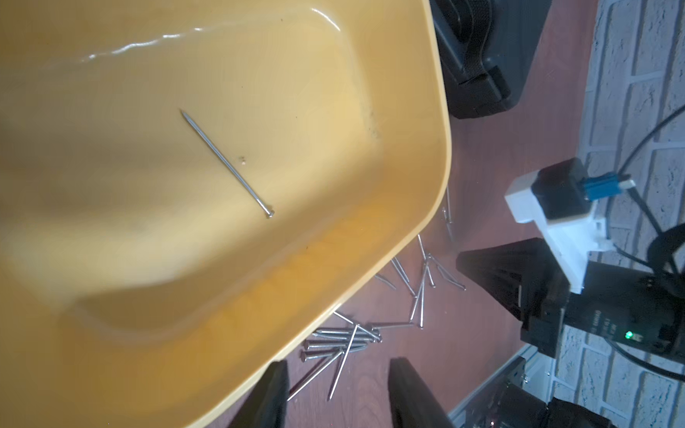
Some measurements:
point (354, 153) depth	8.4 inches
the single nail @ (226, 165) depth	6.3 inches
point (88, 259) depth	5.1 inches
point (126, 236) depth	5.4 inches
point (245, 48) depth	6.3 inches
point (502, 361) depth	17.9 inches
